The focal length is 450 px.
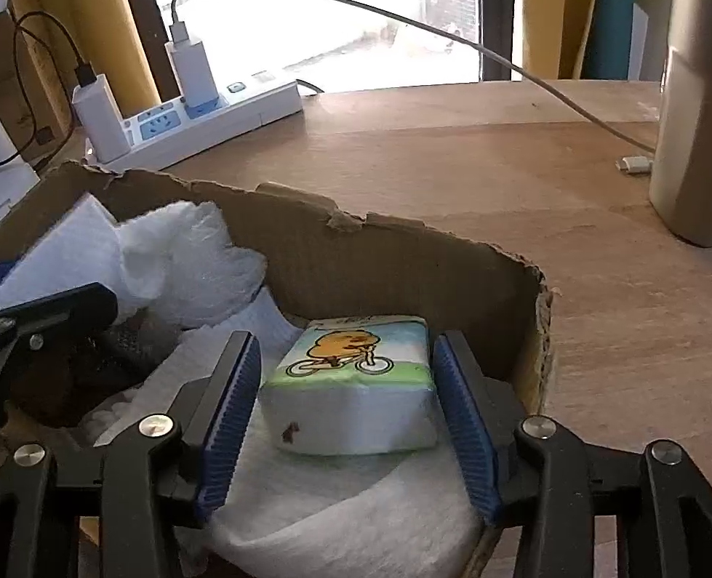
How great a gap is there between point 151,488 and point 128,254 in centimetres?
10.5

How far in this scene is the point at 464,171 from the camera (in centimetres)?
27.5

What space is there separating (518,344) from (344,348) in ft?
0.201

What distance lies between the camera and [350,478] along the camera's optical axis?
4.23 inches

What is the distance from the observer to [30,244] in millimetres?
211

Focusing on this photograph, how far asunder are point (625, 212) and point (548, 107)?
127 mm

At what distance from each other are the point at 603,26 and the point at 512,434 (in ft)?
3.236

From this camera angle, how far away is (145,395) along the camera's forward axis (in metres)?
0.143

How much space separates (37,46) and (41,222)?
26.8 cm

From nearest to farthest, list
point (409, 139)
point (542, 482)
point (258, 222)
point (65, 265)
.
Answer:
point (542, 482) < point (65, 265) < point (258, 222) < point (409, 139)

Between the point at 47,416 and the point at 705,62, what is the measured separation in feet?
1.134

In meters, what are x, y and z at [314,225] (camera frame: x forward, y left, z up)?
(0.163, 0.015, 0.023)

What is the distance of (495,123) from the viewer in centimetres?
30.5

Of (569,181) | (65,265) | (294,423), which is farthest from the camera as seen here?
(569,181)

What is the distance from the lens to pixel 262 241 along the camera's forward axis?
18.0 cm

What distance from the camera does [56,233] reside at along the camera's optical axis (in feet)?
0.466

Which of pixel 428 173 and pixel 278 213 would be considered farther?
pixel 428 173

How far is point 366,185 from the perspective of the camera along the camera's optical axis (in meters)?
0.279

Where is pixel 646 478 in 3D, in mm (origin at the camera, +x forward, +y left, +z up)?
(65, -53, -37)

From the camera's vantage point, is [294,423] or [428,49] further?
[428,49]

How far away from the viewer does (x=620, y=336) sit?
18.4 cm

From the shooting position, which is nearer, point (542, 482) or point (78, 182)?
point (542, 482)

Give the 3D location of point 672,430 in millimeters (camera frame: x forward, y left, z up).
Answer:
(150, -133, -66)
